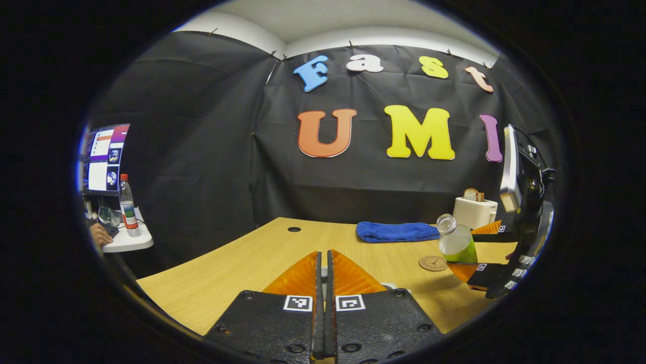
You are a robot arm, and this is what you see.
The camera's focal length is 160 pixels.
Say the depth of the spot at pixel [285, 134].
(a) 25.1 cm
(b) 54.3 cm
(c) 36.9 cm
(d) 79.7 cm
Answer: d
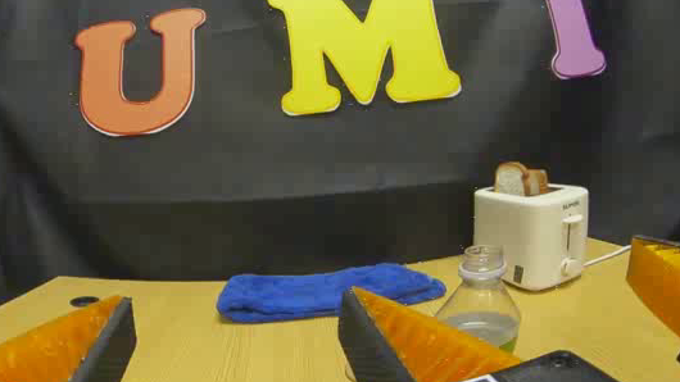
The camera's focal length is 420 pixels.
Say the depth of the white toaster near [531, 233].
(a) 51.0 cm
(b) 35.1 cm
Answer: a
